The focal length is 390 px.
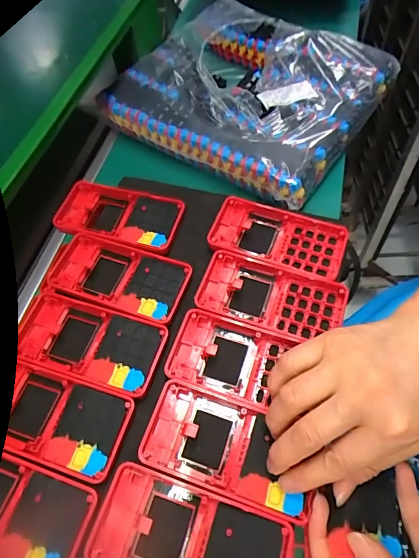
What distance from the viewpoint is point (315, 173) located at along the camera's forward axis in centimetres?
43.2

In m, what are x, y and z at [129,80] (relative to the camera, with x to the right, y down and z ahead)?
(-0.107, -0.267, 0.524)

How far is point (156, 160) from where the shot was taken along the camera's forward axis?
0.51 meters

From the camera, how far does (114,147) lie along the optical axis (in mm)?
532

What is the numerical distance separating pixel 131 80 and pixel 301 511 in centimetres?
52.6

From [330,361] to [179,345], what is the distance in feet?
0.42

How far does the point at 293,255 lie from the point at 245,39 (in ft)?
1.22

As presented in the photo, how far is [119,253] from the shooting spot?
376 millimetres

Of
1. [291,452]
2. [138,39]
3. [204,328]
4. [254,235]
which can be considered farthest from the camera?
[138,39]

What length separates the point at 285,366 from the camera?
25.7 cm

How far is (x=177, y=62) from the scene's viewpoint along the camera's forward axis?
559 mm

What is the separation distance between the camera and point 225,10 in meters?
0.60

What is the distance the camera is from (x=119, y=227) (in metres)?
0.39

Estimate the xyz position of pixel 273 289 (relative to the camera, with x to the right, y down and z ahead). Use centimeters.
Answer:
(5.7, 1.0, 34.6)

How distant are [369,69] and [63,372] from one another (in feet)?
1.63

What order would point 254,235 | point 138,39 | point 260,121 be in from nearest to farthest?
point 254,235 → point 260,121 → point 138,39

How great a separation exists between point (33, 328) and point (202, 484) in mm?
195

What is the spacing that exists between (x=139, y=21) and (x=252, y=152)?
0.853 ft

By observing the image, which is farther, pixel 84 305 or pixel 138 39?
pixel 138 39

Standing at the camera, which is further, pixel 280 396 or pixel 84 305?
pixel 84 305

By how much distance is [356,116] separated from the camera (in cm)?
45.4

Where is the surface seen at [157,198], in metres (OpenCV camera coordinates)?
(-0.053, -0.083, 0.396)

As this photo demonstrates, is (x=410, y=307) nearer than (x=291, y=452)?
No
